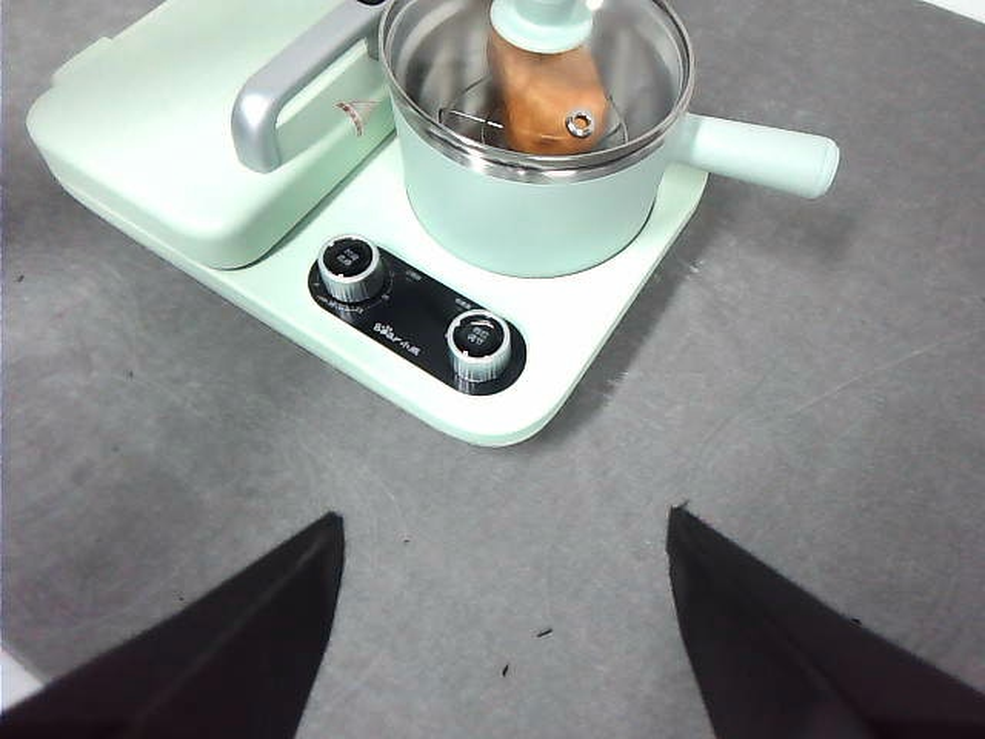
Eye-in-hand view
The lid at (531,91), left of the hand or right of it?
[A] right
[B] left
A
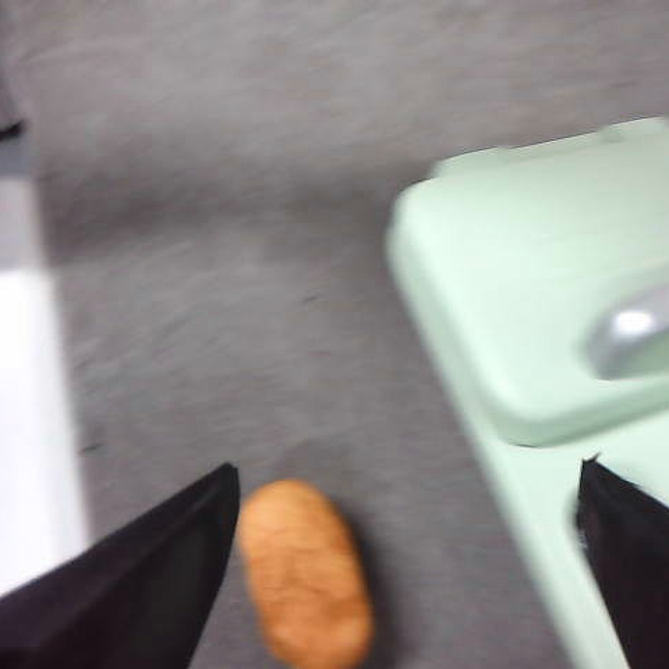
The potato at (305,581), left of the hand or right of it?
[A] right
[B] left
B
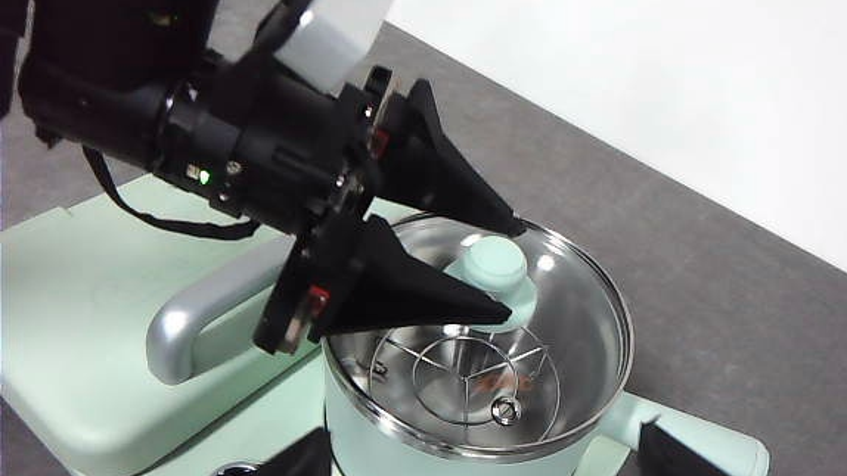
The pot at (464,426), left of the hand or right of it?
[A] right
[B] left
B
